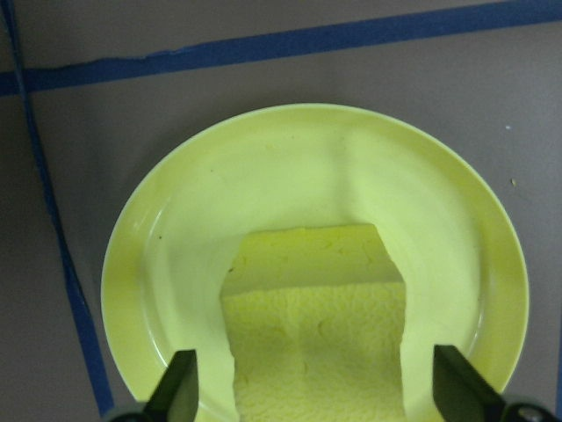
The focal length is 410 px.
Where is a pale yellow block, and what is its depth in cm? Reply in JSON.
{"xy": [316, 352], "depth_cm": 14.3}
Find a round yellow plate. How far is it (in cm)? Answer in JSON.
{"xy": [307, 166], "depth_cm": 18.1}
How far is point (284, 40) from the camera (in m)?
0.175
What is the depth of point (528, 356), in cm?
20.9
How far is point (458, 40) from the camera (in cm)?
17.2
